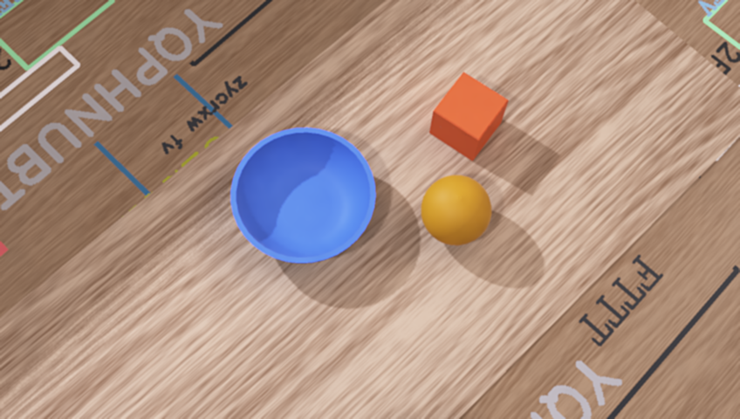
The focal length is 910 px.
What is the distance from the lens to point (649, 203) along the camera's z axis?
1.756 feet

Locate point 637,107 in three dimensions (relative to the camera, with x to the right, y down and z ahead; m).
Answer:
(0.164, -0.062, 0.557)

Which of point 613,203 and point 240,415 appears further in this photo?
point 613,203

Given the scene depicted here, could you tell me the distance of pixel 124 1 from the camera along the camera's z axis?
57.9cm

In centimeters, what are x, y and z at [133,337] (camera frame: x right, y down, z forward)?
(-13.2, 7.1, 50.4)

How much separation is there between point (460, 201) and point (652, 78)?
0.164 metres

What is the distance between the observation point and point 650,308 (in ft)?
1.689

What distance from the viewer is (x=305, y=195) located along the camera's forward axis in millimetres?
530

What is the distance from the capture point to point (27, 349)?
501 mm

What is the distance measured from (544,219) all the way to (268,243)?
0.529 feet

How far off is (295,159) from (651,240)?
0.213 meters

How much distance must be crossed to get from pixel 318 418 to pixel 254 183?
5.44 inches

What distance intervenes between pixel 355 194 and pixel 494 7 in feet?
0.521

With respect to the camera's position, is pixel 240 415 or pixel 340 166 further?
pixel 340 166

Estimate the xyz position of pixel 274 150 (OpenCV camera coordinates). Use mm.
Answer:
(-55, -34, 526)

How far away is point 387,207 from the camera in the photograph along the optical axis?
0.532 metres

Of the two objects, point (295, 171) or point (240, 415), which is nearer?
point (240, 415)

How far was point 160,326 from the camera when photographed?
0.507 meters

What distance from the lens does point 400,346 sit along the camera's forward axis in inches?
19.86

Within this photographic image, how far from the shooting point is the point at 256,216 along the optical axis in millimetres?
520

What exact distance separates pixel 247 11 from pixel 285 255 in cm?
17.2
